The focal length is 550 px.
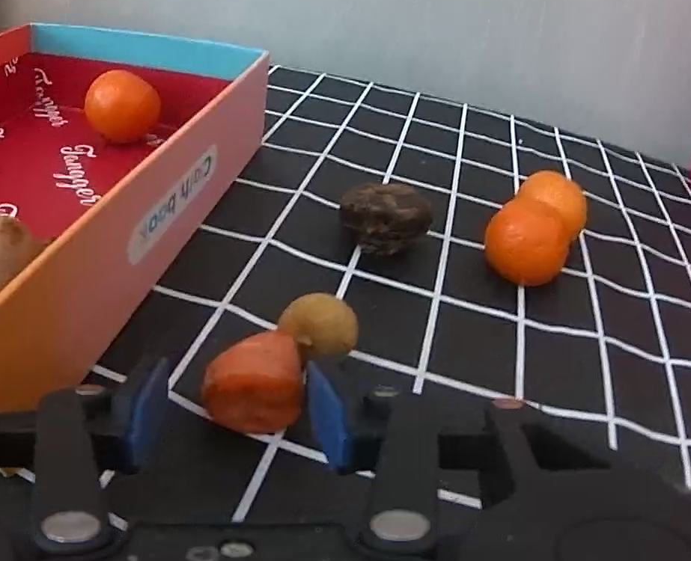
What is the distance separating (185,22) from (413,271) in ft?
1.239

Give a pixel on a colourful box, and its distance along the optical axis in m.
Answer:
[94, 250], 0.152 m

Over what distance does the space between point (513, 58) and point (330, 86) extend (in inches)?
6.47

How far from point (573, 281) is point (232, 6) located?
0.385m

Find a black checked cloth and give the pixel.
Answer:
[550, 399]

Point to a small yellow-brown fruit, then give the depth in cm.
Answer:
[320,322], 18.1 cm

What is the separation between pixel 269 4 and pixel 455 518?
1.477 ft

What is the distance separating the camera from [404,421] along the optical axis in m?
0.086

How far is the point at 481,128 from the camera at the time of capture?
39.8 centimetres

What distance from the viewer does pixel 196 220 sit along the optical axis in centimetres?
24.0

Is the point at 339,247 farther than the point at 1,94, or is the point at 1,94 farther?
the point at 1,94

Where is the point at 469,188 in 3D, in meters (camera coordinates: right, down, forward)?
(0.075, -0.053, 0.322)

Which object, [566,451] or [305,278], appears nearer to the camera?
[566,451]

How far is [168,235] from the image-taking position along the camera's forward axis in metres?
0.209

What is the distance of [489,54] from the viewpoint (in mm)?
441

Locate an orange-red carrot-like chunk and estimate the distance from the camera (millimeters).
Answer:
[254, 385], 129 millimeters

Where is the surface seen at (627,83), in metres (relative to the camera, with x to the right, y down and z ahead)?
(0.256, -0.163, 0.423)

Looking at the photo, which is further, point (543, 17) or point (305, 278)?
point (543, 17)

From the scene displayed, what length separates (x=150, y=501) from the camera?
143 millimetres

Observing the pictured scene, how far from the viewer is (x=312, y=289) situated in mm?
229

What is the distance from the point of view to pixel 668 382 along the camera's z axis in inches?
8.51
